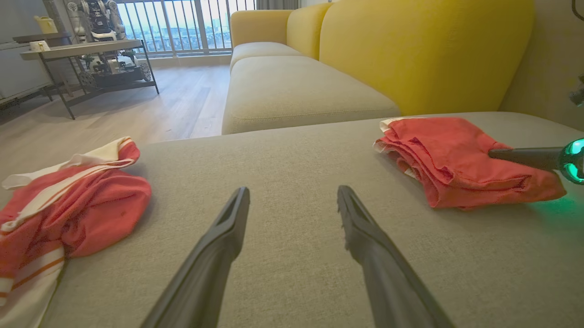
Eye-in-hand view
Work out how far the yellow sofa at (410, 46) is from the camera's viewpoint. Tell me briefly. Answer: 68.9 centimetres, roughly.
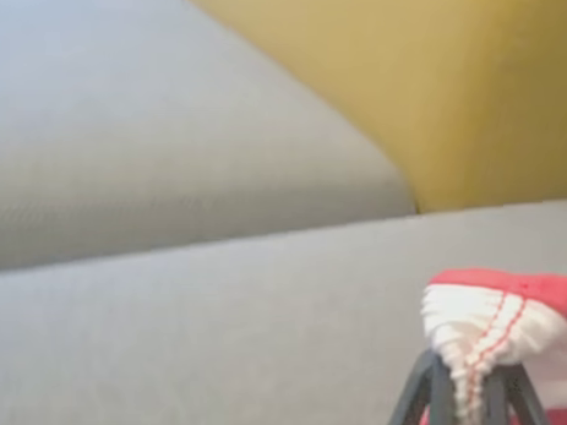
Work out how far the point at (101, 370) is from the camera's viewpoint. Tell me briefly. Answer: 34.3 centimetres, roughly.
